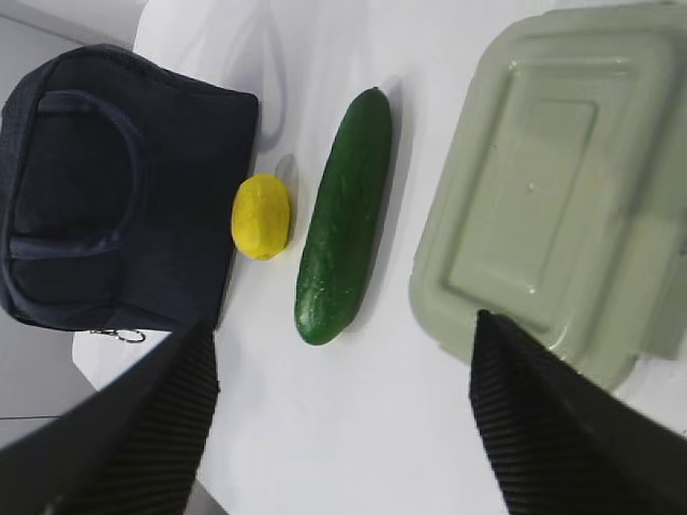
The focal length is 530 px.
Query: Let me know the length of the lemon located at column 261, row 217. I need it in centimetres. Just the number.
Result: 6.8
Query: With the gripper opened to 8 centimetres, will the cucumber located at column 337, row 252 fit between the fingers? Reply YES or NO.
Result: YES
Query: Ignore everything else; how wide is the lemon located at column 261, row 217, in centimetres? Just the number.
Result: 4.7
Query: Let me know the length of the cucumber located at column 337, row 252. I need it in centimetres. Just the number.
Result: 17.4
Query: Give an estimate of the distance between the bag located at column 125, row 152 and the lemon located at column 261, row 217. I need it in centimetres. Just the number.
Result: 11.2
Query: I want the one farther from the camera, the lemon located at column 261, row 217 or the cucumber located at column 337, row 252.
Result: lemon
